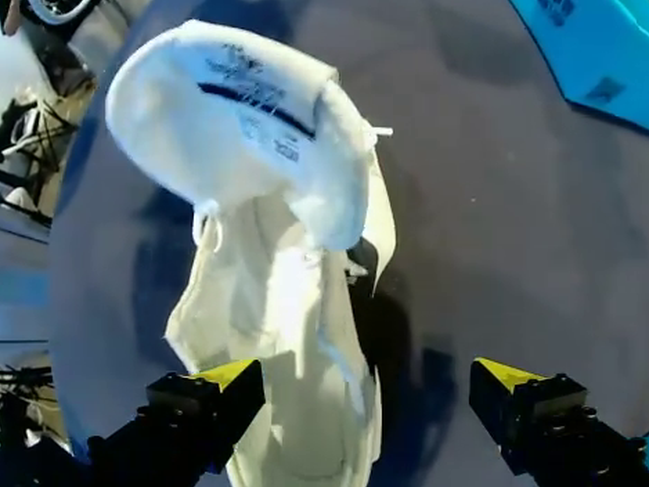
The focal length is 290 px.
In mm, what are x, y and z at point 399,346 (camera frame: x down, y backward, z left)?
(72, -188, -51)

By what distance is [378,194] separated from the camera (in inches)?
8.20

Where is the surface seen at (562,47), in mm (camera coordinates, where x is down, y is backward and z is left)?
(-230, -186, -251)

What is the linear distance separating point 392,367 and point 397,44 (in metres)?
0.300

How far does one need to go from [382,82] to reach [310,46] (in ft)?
0.305

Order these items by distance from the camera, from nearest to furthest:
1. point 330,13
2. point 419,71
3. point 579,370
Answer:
point 579,370 < point 419,71 < point 330,13

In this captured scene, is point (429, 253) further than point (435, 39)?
No

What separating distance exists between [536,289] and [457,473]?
16.4cm

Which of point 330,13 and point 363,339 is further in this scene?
point 330,13

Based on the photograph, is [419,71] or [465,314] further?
[419,71]

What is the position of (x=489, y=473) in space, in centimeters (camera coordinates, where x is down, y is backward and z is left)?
(19.0, -15.3, -12.7)

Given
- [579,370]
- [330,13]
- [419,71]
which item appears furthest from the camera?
[330,13]

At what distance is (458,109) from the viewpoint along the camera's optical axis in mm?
219

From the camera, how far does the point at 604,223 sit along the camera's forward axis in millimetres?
180

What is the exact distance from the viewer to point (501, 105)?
0.709 feet

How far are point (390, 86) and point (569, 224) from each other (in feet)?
0.667

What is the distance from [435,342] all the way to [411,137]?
161 millimetres

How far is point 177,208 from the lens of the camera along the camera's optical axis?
232mm

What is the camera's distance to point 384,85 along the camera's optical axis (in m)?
0.233

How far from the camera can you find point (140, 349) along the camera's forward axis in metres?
0.212

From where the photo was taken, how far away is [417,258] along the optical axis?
199 mm

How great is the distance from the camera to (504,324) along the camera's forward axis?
0.180 metres

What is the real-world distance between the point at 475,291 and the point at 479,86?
19.6 centimetres
